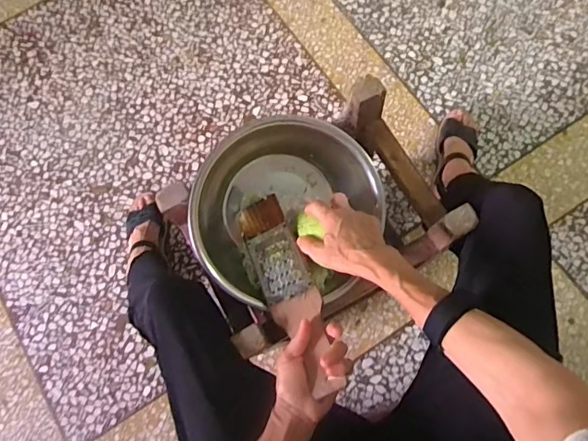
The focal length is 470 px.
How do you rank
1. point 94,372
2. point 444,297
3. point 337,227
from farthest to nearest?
point 94,372
point 337,227
point 444,297

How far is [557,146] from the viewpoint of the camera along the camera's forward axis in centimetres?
107.4

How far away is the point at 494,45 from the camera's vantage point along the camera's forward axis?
3.742ft

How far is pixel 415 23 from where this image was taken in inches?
46.04

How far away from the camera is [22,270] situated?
103.6cm

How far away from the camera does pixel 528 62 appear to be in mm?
1131

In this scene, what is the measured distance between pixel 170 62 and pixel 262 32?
0.788 ft

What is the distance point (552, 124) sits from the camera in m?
1.09

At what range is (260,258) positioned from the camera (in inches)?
25.18

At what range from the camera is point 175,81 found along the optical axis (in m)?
1.15

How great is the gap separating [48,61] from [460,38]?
1030 mm

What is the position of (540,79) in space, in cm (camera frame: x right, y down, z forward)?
(58.6, -33.4, 111.7)

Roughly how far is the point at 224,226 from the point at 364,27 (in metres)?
0.73

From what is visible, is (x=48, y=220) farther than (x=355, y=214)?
Yes

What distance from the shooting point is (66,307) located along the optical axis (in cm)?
101.0

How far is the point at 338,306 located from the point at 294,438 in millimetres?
177

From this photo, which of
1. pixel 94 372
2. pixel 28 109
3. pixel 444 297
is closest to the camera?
pixel 444 297

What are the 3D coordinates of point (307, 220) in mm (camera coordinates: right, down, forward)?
(19, 0, 636)

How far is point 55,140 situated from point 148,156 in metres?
0.23

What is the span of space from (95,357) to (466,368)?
80.6 cm

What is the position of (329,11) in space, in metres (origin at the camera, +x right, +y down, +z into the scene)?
(0.090, -0.531, 1.193)

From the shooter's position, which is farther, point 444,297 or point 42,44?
point 42,44
